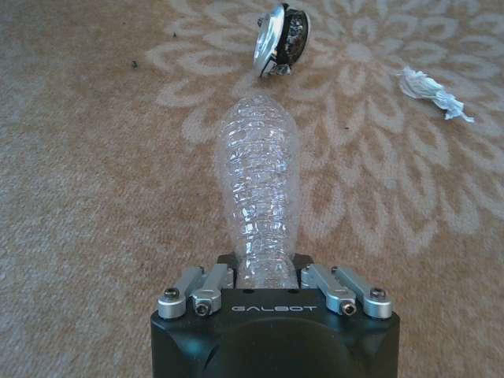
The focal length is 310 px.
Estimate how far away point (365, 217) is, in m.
0.26
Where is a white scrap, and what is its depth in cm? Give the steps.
Location: (429, 90)
Edges: (400, 74), (473, 120)
Span in pixels = √((473 - 400)² + (120 - 74)²) = 86 px
Physical span ≈ 9.0 cm
Depth = focal length · physical span / span in pixels = 310 · 9.0 / 86 = 32.4 cm
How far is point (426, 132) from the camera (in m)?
0.31
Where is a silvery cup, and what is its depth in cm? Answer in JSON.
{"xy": [279, 35], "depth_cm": 26.8}
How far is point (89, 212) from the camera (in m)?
0.24
